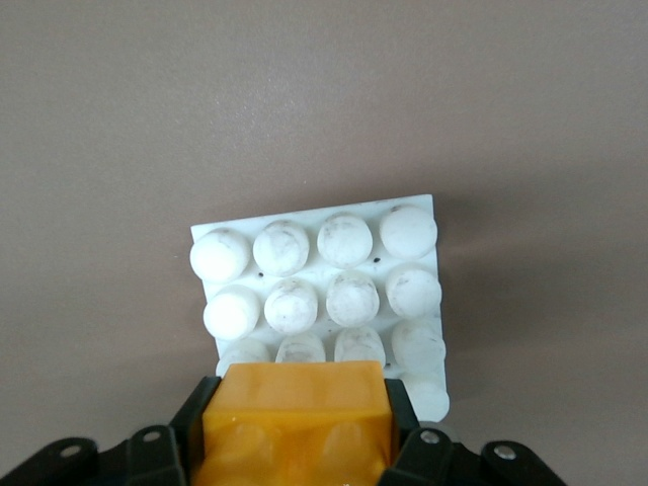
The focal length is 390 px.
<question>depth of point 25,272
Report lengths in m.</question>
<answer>Around 0.218 m.</answer>
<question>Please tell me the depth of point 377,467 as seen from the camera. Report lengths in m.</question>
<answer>0.114 m, roughly.</answer>
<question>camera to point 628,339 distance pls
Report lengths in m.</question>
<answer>About 0.227 m.</answer>
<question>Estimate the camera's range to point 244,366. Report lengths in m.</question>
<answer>Point 244,366 sits about 0.151 m away.</answer>
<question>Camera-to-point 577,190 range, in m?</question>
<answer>Point 577,190 sits about 0.208 m away.</answer>
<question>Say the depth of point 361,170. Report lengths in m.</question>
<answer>The depth is 0.206 m.</answer>
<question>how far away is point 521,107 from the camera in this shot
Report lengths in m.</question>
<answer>Looks like 0.199 m.</answer>
